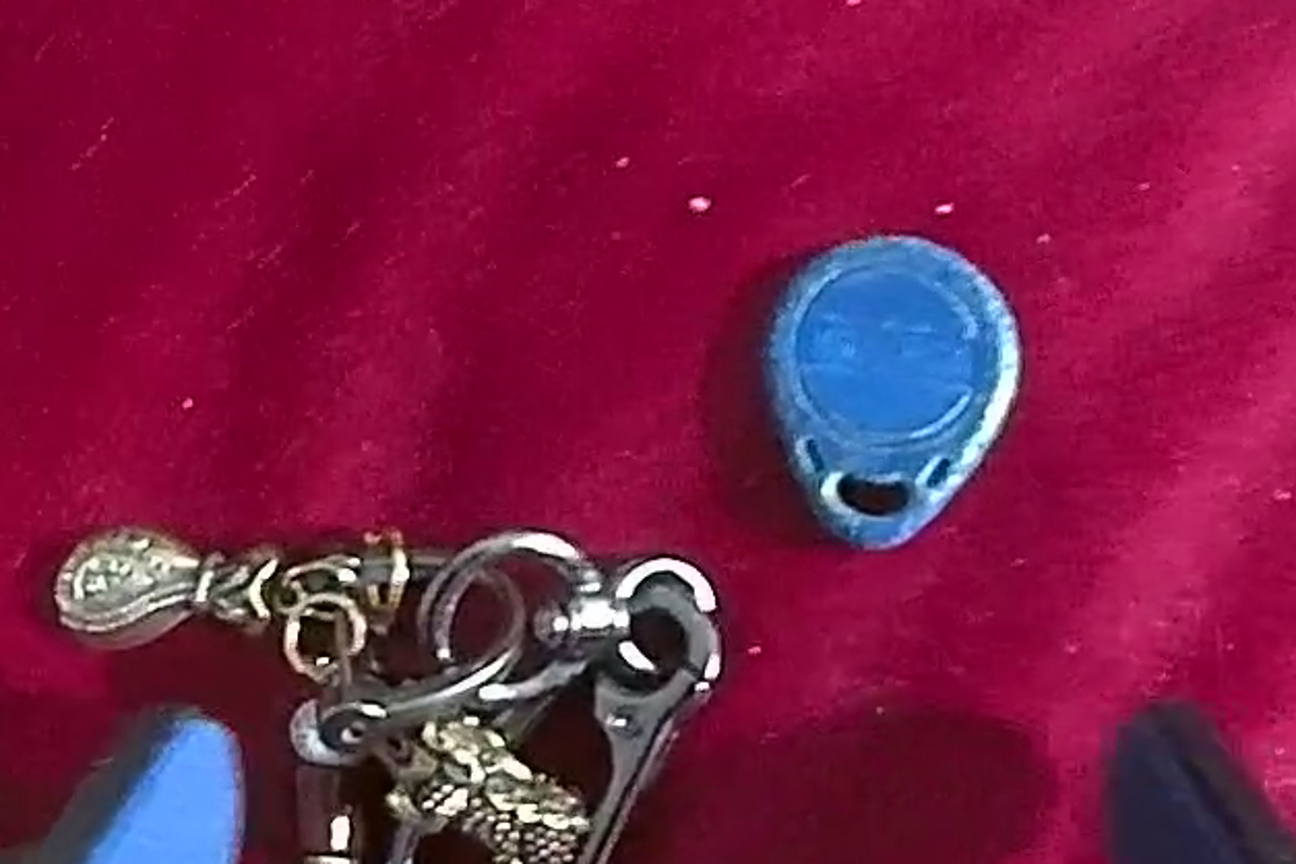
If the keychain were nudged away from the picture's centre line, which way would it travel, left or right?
Left.
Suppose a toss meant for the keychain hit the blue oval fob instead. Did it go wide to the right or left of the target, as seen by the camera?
Right.
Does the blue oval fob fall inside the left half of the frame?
No.
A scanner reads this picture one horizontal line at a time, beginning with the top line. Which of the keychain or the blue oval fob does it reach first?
The blue oval fob.
